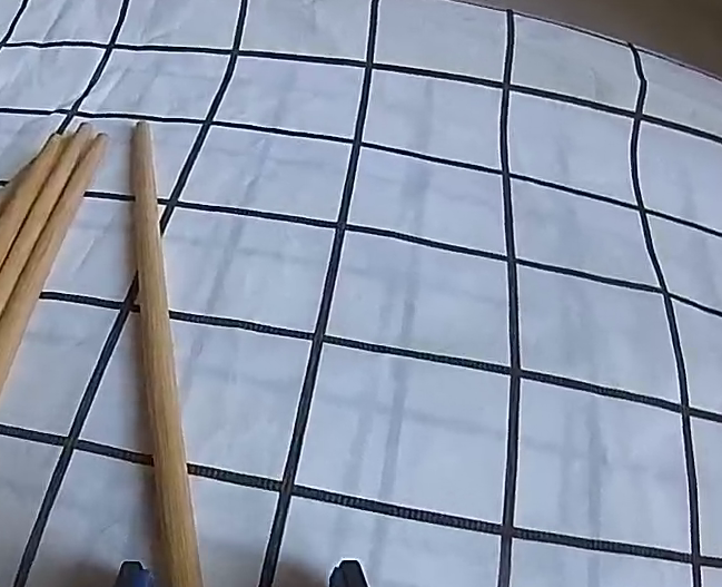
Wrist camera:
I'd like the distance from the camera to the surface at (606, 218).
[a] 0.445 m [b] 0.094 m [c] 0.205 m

[c] 0.205 m

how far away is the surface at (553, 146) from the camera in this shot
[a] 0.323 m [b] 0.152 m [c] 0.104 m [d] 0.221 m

[d] 0.221 m

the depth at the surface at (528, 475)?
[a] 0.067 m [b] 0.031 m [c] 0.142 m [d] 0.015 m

[c] 0.142 m

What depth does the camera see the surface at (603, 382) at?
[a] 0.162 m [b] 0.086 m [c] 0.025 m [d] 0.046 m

[a] 0.162 m

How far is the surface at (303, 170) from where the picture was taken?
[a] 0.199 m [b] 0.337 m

[a] 0.199 m

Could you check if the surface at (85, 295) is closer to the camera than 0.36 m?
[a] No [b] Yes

[b] Yes

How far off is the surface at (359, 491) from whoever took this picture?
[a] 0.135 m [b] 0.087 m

[a] 0.135 m

